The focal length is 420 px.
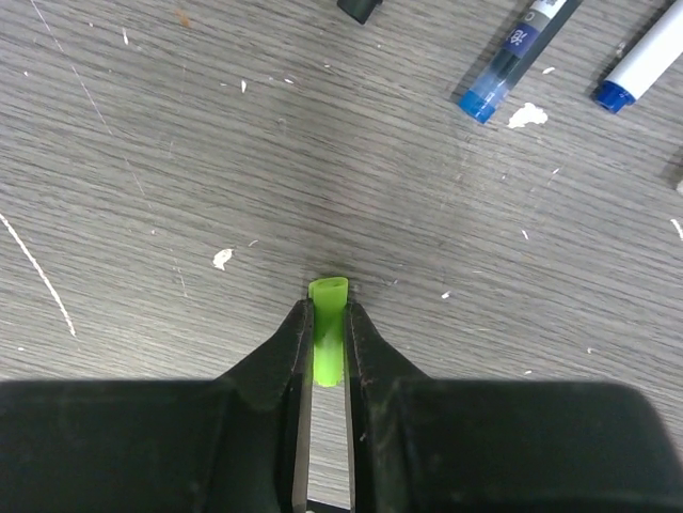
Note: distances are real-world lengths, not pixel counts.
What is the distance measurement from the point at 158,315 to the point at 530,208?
137 millimetres

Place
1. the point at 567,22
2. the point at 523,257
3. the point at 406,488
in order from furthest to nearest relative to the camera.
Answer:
the point at 523,257 > the point at 567,22 > the point at 406,488

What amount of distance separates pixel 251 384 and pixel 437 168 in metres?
0.087

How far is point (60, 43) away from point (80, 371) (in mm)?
124

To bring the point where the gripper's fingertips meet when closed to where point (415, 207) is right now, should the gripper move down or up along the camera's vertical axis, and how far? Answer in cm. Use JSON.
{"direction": "up", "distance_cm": 3.5}

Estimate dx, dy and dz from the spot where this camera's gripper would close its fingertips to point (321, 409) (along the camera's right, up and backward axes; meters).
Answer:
(-0.004, -0.044, -0.026)

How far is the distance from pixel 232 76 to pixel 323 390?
120 mm

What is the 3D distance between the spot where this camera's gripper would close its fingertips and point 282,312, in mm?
19

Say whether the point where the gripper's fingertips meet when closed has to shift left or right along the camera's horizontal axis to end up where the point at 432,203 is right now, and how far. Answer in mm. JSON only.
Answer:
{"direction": "right", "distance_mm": 33}

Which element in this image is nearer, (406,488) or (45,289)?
(406,488)

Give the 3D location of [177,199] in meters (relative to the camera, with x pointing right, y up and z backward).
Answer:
(-0.052, 0.020, -0.137)

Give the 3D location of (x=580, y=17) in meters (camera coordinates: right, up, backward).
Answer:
(0.065, 0.064, -0.110)

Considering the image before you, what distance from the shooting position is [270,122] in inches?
4.93

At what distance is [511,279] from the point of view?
14.5cm

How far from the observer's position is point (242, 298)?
15.3 cm

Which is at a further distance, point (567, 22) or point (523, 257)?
point (523, 257)

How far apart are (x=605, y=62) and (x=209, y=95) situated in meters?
0.112

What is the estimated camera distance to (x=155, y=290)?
0.503ft

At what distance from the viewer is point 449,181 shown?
13.1 cm

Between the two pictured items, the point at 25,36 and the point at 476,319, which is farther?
the point at 476,319

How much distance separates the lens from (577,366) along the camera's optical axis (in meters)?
0.160

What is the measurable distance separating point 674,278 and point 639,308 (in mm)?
15

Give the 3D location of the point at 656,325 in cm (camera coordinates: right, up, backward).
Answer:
(11.7, -2.3, -15.0)

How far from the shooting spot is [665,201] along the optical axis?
130 millimetres

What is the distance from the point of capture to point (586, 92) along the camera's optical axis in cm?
11.7

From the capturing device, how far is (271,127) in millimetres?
126

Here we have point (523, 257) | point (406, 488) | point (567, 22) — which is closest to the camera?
point (406, 488)
